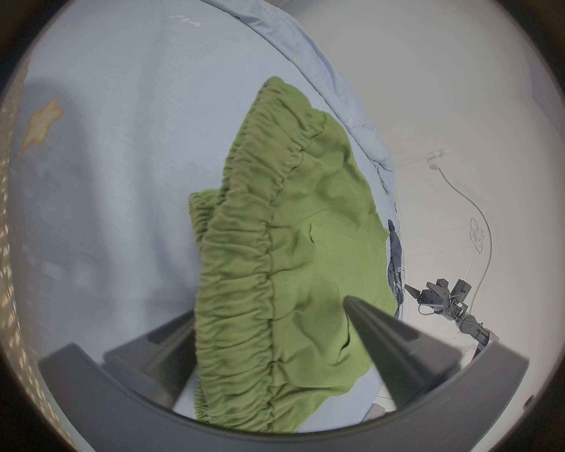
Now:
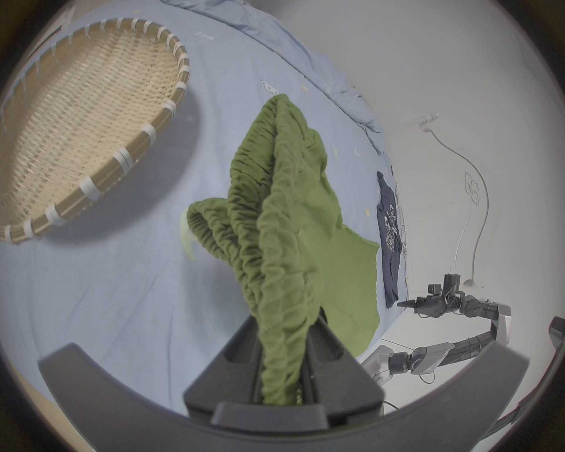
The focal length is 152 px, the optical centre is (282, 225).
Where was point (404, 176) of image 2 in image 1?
[408, 216]
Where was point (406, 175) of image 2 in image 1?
[410, 215]
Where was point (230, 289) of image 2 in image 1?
out of view
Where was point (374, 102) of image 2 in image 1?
[379, 130]
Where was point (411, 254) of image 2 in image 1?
[409, 301]
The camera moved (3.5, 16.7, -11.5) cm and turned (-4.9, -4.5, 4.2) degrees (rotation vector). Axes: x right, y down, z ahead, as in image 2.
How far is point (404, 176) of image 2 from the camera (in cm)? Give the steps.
Same point in image 1: (408, 216)
Lens distortion: too large to triangulate
Depth by eye ≈ 93.5 cm
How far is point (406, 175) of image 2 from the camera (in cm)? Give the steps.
Same point in image 1: (410, 215)
Lens distortion: too large to triangulate
Depth by eye ≈ 92.5 cm
